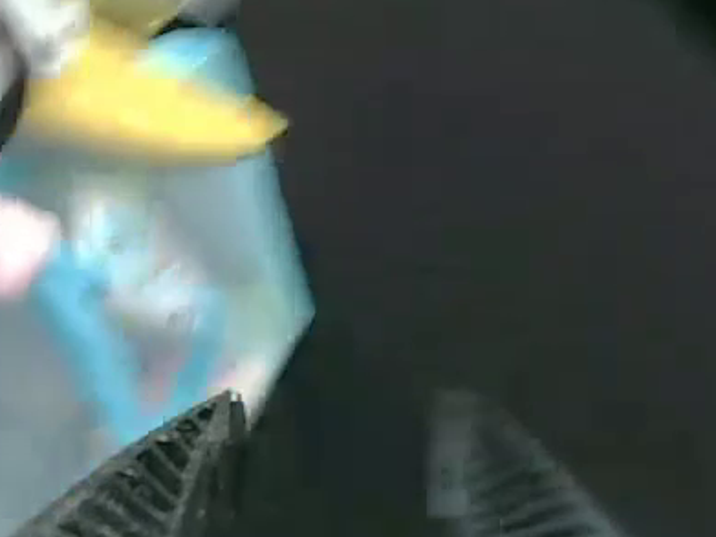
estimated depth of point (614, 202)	402mm.
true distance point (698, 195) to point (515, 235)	108mm.
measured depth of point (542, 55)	430mm.
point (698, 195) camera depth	420mm.
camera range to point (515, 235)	376mm.
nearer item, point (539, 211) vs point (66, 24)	Point (66, 24).
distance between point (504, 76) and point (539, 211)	76mm.
